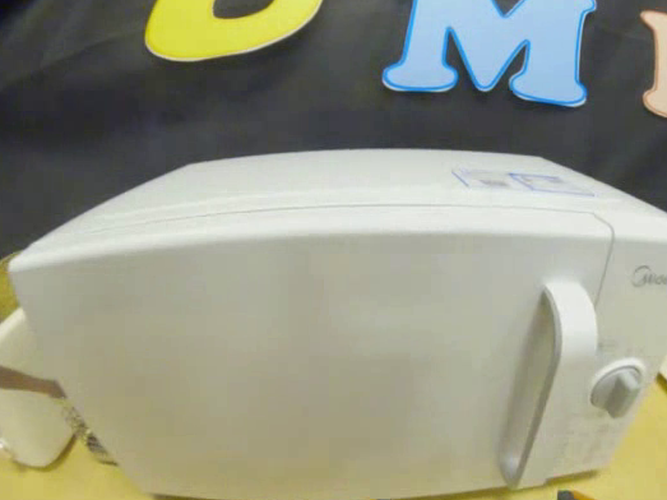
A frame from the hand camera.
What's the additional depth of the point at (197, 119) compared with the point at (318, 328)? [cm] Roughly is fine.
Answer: 43 centimetres
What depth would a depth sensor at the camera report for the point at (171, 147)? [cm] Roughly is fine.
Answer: 65 centimetres
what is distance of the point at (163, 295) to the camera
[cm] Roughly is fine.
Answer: 21 centimetres
